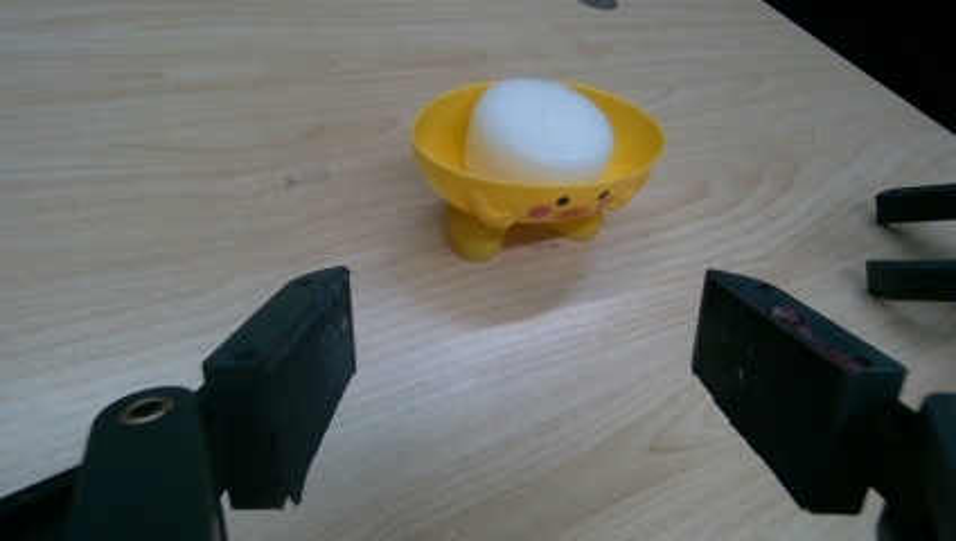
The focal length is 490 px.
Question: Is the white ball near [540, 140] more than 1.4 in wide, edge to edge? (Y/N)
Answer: Y

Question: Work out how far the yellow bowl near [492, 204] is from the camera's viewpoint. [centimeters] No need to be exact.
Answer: About 20 cm from the camera.

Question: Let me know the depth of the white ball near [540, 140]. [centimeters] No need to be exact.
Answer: About 20 cm.

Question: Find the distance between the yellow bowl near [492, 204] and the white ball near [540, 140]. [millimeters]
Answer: Around 33 mm.

